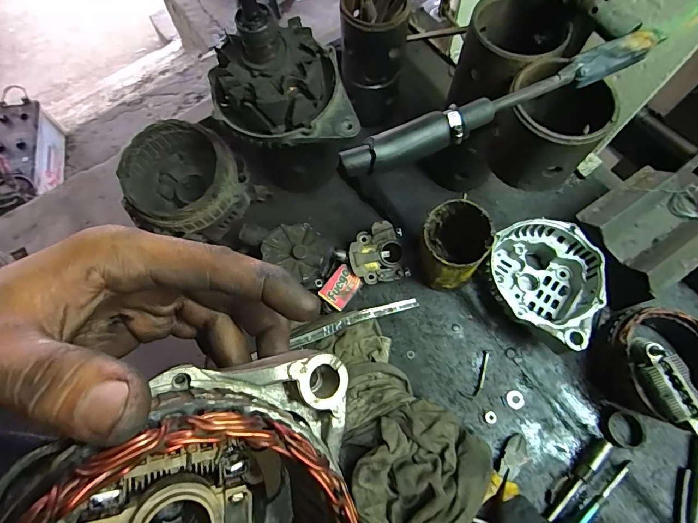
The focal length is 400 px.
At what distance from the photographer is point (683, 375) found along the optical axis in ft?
1.205

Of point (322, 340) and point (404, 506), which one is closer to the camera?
point (404, 506)

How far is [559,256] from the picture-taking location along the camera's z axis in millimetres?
486

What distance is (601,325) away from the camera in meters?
0.492

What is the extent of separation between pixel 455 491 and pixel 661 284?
1.018ft

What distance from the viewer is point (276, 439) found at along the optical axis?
13.0 centimetres

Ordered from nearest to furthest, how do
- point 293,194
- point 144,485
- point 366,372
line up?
point 144,485, point 366,372, point 293,194

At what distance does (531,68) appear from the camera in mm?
346

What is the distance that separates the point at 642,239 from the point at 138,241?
1.659 feet

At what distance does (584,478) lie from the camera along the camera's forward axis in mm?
426

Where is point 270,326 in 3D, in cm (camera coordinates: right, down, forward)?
(-4.0, 3.3, 20.3)

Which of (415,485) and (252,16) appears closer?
(252,16)

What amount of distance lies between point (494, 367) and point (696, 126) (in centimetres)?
109.2

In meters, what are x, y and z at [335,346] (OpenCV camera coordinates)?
(-0.016, 0.104, 0.486)

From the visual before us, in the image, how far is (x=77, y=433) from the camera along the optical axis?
112 mm

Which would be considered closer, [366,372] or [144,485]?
[144,485]

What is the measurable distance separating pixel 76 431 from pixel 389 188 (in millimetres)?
517

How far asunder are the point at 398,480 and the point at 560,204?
42.0cm

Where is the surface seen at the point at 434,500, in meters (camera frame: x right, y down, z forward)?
(0.084, 0.234, 0.388)

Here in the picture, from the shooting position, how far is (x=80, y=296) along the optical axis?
0.155 meters

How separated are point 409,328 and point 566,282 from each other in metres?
0.206

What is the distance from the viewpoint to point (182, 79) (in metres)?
2.164

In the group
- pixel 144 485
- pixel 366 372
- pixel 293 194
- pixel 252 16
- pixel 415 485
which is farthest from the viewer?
pixel 293 194
